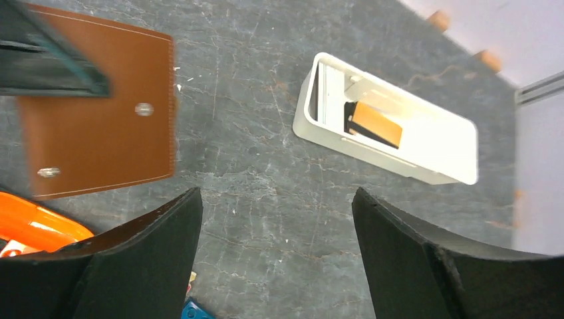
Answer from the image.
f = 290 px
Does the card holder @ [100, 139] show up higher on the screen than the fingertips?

Yes.

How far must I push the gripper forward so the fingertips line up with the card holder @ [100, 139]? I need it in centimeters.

Still 3.9 centimeters.

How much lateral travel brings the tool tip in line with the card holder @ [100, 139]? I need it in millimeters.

108 millimeters left.

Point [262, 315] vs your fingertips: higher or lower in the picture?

Point [262, 315] is lower in the picture.

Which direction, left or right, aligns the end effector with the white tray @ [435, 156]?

Right.

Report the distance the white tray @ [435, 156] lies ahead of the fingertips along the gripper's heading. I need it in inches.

7.8 inches or so.

